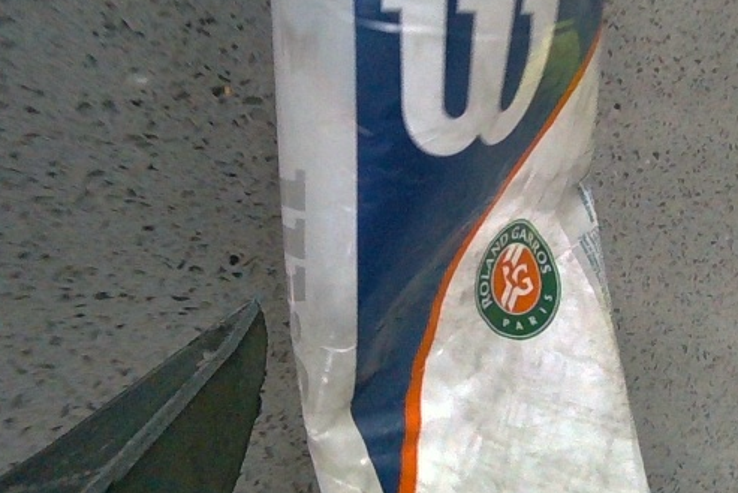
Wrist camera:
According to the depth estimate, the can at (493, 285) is 0.133 m from the camera.
